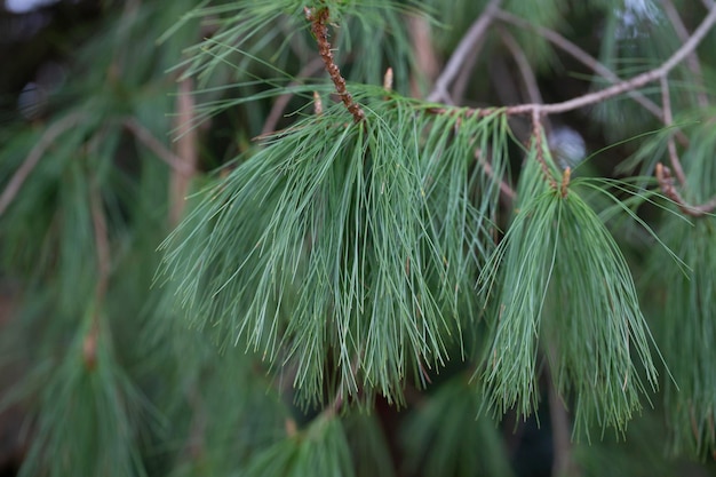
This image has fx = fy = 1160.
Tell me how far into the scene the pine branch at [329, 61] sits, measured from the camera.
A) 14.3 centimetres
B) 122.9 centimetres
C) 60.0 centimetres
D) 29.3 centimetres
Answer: C
